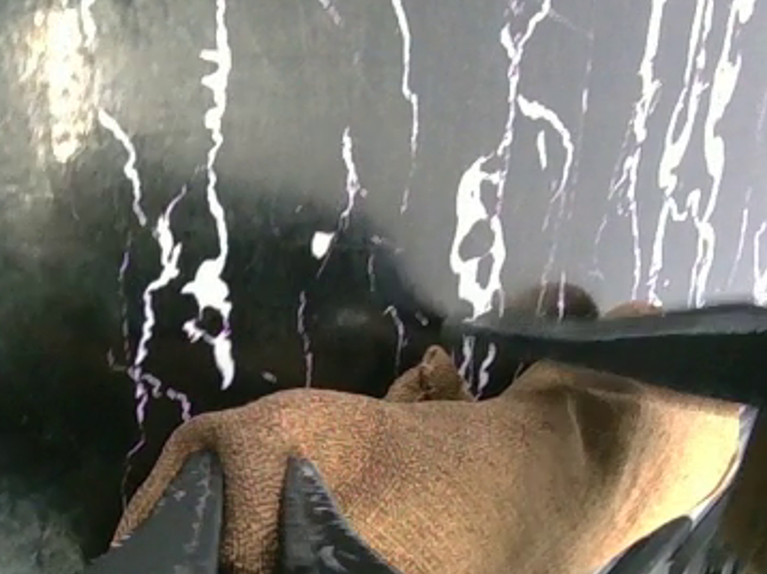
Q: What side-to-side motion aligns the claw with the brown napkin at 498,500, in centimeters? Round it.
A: Right by 5 cm
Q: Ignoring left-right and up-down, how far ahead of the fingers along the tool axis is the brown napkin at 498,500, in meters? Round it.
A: 0.01 m
